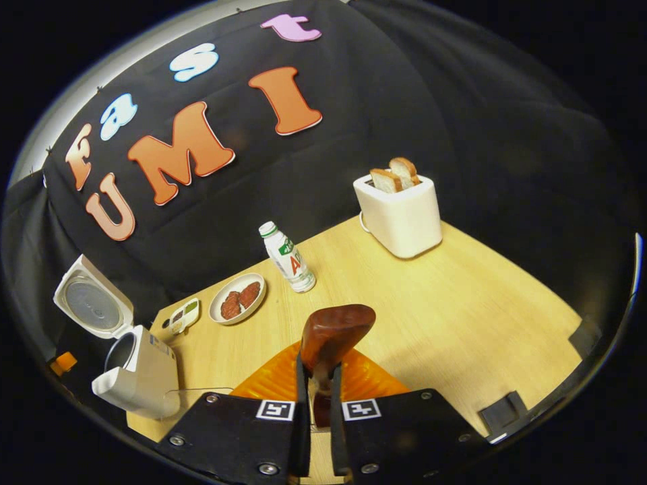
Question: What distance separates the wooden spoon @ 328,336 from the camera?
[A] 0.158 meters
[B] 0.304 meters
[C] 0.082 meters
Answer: C

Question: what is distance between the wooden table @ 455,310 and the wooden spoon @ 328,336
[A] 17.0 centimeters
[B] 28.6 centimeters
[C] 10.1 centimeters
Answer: B

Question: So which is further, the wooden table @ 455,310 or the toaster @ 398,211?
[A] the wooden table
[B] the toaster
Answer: B

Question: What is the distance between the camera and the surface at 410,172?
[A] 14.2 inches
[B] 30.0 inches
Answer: A

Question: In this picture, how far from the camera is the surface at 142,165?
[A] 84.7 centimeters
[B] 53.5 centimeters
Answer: B

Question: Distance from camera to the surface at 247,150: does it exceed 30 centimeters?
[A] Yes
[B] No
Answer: A

